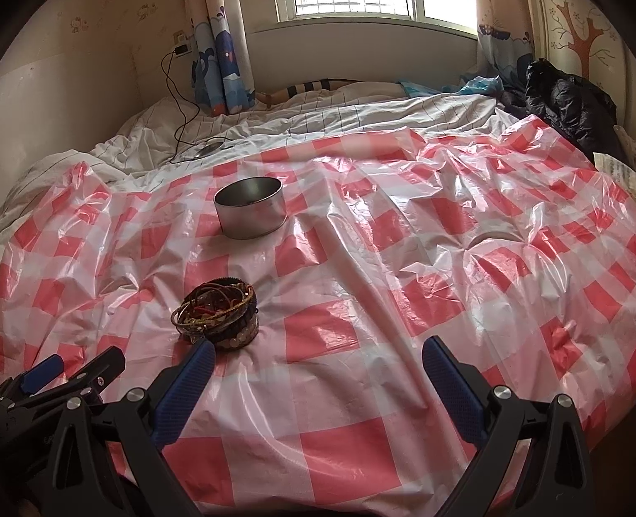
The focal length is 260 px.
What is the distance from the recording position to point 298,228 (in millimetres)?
321

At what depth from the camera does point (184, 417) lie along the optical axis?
2.74 inches

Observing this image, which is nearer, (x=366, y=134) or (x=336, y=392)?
(x=336, y=392)

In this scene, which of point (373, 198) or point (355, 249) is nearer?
point (355, 249)

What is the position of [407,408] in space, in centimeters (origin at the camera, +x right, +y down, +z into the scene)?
(6.2, 10.3, 14.7)

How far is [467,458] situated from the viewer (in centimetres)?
11.0

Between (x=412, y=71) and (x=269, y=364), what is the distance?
1344 mm

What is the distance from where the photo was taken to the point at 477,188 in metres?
0.335

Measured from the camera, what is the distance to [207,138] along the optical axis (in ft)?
2.545

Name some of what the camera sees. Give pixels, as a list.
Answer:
- cable (187, 114)

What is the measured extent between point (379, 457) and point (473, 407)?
0.350 feet

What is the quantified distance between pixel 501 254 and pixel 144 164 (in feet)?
3.161

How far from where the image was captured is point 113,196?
17.19 inches

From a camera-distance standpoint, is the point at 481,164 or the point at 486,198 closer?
the point at 486,198

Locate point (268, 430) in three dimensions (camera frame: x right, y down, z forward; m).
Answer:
(-0.034, 0.116, 0.142)

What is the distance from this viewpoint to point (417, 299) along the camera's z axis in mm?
215

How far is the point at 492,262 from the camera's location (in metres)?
0.236

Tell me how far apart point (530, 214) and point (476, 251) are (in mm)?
153
